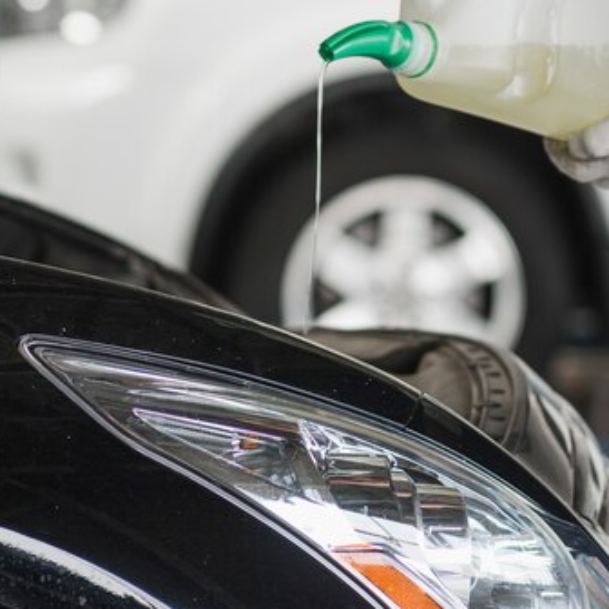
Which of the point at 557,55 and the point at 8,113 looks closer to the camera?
the point at 557,55

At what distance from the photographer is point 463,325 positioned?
658cm

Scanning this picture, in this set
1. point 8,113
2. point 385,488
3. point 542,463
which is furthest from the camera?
point 8,113

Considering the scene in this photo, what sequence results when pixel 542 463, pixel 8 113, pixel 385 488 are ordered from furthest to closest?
pixel 8 113
pixel 542 463
pixel 385 488

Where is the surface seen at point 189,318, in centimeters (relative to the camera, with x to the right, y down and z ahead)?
(-8, 1, 225)

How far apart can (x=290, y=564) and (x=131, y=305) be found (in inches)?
10.6

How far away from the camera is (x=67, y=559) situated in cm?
198

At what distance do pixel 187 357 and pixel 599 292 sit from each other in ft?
14.9

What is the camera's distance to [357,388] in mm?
2246

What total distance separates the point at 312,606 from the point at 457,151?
4588mm

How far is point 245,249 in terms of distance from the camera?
6.62 metres

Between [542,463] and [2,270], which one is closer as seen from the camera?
[2,270]

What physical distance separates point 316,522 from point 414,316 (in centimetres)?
439

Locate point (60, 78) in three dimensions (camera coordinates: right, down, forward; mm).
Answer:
(-497, -460, 6472)

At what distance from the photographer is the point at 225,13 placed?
6477 millimetres

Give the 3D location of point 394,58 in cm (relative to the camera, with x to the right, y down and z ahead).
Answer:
(8, -21, 273)

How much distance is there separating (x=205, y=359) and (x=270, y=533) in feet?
0.57

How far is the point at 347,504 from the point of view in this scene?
213 centimetres

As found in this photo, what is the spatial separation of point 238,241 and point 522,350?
0.64 meters

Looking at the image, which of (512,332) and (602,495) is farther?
(512,332)

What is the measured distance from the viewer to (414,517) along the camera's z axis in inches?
85.3

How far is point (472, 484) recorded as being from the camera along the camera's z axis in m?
2.23

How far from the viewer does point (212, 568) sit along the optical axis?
202 cm
